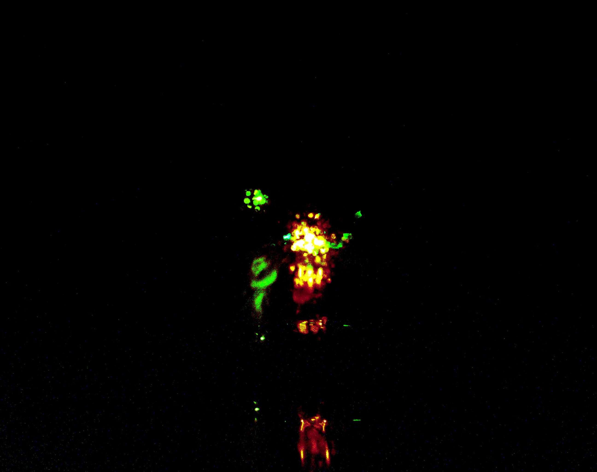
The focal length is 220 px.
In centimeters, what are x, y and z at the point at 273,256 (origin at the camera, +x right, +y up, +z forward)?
(-213, -160, 1639)

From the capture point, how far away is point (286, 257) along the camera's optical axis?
15.3 metres

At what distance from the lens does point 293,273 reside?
8.86m

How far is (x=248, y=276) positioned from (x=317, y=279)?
2.67 metres

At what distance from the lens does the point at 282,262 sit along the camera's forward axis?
12.8 m

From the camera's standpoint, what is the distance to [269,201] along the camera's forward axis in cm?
2940

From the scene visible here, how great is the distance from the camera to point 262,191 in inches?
1003

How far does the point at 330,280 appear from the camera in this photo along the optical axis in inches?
297

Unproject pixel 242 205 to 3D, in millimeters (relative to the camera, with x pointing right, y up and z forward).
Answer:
(-6542, 3157, 24462)

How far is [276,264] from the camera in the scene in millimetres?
11820

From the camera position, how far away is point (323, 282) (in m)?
7.01

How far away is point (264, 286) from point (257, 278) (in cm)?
119

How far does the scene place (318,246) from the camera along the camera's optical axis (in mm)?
15561

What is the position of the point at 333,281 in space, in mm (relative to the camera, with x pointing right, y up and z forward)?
(1012, -1525, 7335)
